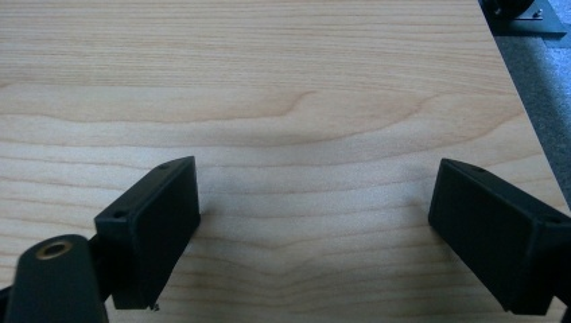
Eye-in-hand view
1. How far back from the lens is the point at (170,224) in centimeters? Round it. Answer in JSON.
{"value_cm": 7}
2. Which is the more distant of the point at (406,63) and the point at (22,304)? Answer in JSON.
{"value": "point at (406,63)"}
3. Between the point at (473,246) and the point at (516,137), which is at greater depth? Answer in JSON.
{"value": "point at (516,137)"}
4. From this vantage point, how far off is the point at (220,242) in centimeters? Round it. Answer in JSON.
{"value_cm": 10}
